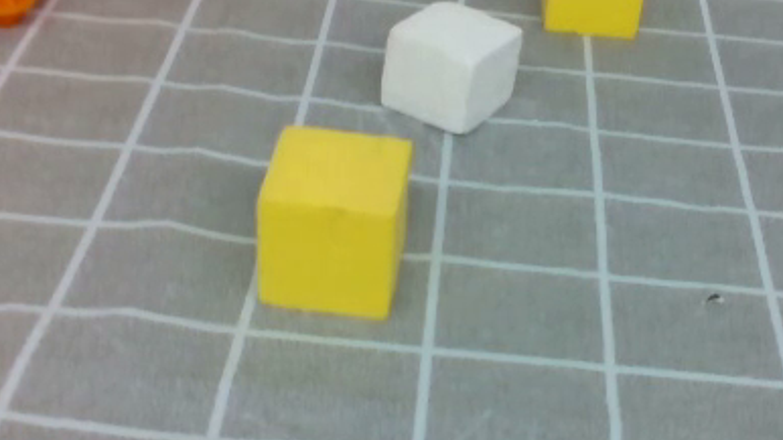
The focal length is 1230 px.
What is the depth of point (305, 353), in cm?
32.1
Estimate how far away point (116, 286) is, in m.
0.332
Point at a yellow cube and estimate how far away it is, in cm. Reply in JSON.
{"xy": [333, 195], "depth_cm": 31.5}
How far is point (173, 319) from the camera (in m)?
0.325
